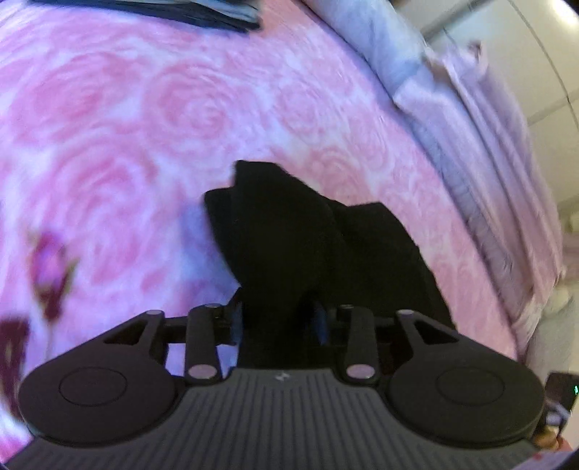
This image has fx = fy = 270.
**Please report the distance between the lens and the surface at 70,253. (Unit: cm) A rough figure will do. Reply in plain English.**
Around 13 cm.

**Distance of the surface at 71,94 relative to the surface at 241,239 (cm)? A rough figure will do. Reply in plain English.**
About 19 cm, straight-line.

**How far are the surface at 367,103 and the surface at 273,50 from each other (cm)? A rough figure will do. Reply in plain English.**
~20 cm

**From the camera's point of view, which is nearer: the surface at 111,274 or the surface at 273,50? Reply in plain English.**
The surface at 111,274, it seems.

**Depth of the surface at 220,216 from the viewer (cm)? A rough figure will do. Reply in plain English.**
It's 19 cm away.

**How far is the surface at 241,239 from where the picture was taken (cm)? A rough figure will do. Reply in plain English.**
15 cm or so.

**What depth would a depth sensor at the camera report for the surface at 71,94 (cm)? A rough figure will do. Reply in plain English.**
It's 15 cm away.

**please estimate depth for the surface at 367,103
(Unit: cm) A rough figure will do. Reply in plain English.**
43 cm from the camera.

